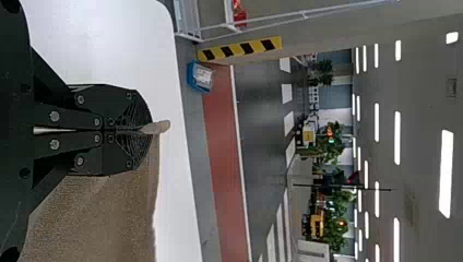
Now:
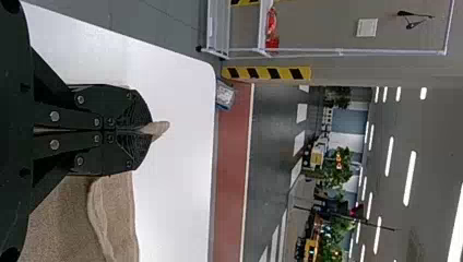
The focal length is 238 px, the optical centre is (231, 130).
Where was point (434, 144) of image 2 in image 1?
[414, 100]
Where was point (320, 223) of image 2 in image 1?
[322, 199]
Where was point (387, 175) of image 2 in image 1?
[377, 140]
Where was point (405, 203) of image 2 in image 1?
[397, 162]
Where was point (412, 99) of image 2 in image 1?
[389, 63]
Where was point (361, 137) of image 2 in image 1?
[349, 109]
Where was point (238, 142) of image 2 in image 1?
[226, 124]
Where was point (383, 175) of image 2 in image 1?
[374, 141]
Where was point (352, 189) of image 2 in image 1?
[347, 162]
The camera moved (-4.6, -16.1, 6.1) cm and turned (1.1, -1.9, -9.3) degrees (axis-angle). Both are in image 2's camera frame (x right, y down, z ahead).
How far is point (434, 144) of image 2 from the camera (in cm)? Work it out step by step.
In image 1: (414, 100)
Lens distortion: small
With the camera's turn undone = (414, 100) rotated by (-1.1, 1.9, 9.3) degrees = (429, 135)
Shift in y = 135 - 144 = -9 px, too small to triangulate
Estimated depth ~ 431.5 cm
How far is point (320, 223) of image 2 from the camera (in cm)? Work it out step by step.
In image 1: (322, 199)
Lens distortion: small
With the camera's turn undone = (322, 199) rotated by (-1.1, 1.9, 9.3) degrees = (319, 220)
Shift in y = 220 - 223 = -3 px, too small to triangulate
Estimated depth ~ 1154.3 cm
